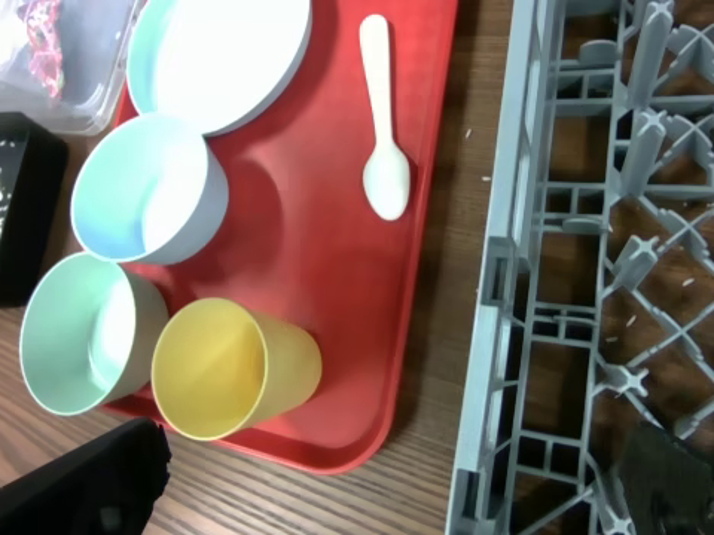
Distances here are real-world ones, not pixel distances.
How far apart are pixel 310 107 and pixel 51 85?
0.289 m

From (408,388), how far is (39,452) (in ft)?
1.104

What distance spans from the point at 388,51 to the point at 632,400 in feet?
0.907

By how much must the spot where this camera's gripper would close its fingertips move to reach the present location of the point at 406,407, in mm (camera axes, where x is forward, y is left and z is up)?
(206, -25, -53)

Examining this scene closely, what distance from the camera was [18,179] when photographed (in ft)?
1.442

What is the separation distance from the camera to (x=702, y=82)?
25.6 cm

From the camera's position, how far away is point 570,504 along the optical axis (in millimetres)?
240

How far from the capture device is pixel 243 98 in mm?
397

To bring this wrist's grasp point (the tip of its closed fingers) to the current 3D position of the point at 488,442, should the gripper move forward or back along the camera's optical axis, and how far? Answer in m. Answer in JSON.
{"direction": "forward", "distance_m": 0.107}

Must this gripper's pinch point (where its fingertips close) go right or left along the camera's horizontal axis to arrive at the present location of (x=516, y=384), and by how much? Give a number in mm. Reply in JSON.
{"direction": "right", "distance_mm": 78}

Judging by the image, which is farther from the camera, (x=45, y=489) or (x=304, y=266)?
(x=304, y=266)

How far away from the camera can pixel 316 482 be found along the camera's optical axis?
31.8 cm

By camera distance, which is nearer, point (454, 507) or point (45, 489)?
point (45, 489)

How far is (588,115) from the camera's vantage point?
0.937 feet

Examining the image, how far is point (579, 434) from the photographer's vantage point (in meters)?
0.254

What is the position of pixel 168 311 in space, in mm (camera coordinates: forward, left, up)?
(393, 148, -35)

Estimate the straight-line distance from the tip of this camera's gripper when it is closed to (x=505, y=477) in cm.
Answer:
19.4

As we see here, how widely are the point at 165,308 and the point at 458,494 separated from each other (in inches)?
11.09

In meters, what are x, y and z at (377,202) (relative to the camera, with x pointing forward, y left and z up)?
(0.328, -0.014, 0.044)

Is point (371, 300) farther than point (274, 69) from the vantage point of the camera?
No

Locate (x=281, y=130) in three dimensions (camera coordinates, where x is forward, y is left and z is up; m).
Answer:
(0.380, 0.058, 0.107)

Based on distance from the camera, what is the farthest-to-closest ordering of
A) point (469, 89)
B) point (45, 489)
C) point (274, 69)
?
point (274, 69) > point (469, 89) > point (45, 489)

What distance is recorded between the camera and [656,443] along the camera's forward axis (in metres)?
0.079

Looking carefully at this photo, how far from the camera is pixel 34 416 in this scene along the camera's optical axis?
0.438m

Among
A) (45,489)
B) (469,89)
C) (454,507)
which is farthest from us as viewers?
(469,89)

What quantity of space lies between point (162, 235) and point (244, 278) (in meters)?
0.086

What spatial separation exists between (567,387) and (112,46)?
1.640 ft
